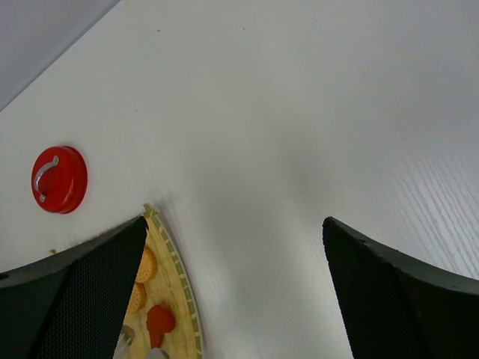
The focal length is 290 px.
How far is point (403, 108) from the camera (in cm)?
28.1
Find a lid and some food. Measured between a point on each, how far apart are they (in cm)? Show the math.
Lid: at (58, 173), depth ≈ 44.4 cm
Food: at (148, 267), depth ≈ 37.5 cm
Difference in the image plane ≈ 20.1 cm
Depth difference = 44.4 - 37.5 = 6.9 cm
Distance = √(difference in the image plane² + depth difference²) = √(20.1² + 6.9²) = 21.3 cm
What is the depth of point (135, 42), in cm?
42.4
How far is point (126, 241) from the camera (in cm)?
12.3
